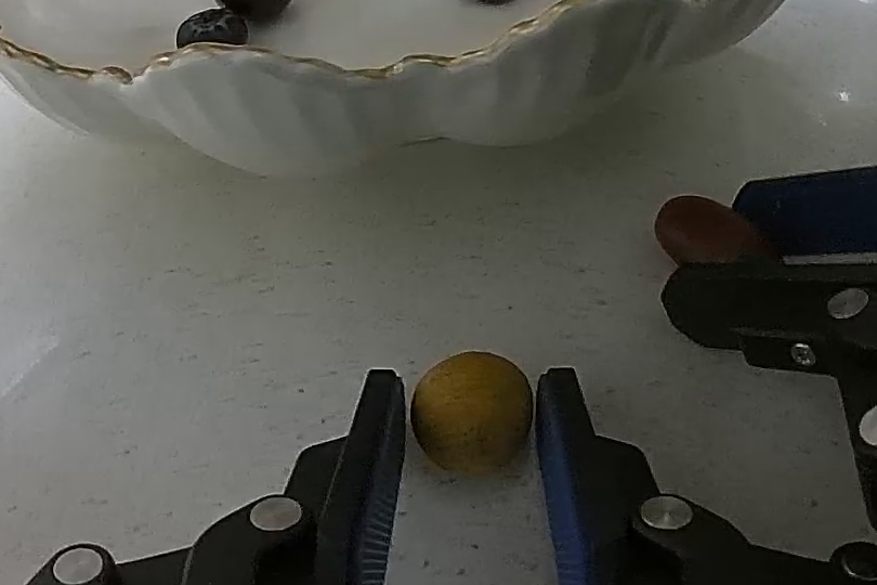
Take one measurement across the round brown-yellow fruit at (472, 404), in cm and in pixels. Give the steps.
Real size ~ 2.2 cm
Edge pixels: (472, 352), (472, 476)
Size in pixels = 476 - 352 = 124 px
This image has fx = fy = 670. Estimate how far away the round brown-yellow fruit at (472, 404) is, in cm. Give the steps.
Depth = focal length * real size / size in pixels = 670 * 2.2 / 124 = 11.9 cm
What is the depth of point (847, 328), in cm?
8.6
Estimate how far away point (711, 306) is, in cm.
12.3
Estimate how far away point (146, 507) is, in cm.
11.6
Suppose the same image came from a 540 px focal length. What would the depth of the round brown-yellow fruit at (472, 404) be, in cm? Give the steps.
Depth = focal length * real size / size in pixels = 540 * 2.2 / 124 = 9.6 cm
